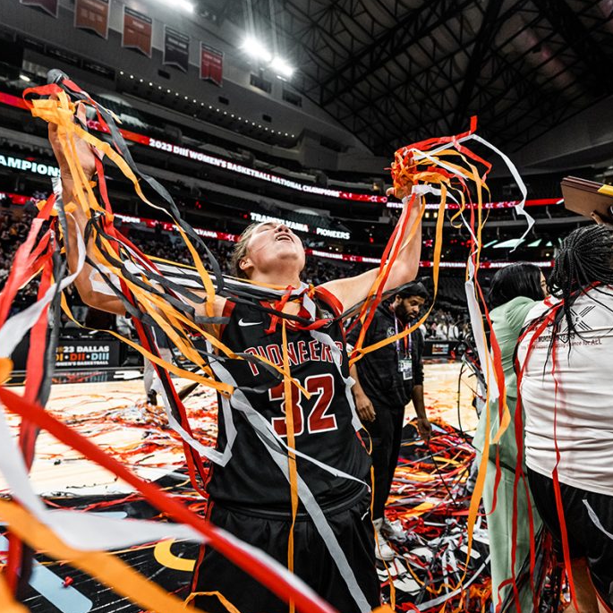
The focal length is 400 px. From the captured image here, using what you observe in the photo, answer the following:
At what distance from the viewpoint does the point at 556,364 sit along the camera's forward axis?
53.7 inches

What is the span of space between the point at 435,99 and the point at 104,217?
2424cm

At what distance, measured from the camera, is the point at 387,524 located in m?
2.63

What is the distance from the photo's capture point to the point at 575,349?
1.31m

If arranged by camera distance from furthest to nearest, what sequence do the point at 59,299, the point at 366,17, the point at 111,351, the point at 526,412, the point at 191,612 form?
the point at 366,17 > the point at 111,351 > the point at 526,412 > the point at 59,299 > the point at 191,612

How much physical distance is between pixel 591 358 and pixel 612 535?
515 mm

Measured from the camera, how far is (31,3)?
45.5 feet

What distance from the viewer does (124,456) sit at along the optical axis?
145 inches

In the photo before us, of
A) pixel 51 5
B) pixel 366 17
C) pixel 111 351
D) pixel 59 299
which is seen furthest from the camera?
pixel 366 17

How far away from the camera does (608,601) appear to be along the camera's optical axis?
1.21 metres

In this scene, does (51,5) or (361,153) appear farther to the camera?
(361,153)

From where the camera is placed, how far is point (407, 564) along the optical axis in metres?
2.29

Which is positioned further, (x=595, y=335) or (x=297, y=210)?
(x=297, y=210)

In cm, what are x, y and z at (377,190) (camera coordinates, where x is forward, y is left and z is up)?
(2814, -492, 810)

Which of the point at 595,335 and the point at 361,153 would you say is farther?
the point at 361,153

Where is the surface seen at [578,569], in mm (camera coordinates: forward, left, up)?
(1417, -952, -921)

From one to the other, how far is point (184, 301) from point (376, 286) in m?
0.71

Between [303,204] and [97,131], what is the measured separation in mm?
14624

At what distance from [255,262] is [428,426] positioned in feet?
6.75

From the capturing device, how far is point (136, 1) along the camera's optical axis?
17.5 m

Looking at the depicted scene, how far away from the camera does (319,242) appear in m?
29.5

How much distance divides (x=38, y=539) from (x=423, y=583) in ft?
7.25

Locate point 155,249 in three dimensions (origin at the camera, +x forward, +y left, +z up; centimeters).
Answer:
(1997, 748, 283)
